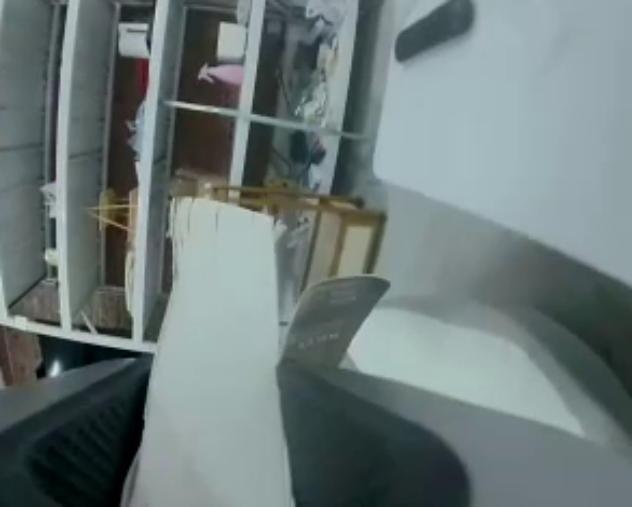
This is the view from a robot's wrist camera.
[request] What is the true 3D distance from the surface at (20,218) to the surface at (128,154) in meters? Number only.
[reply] 0.72
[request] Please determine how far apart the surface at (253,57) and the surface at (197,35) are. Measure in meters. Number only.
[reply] 0.64
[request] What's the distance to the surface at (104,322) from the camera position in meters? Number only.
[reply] 1.73
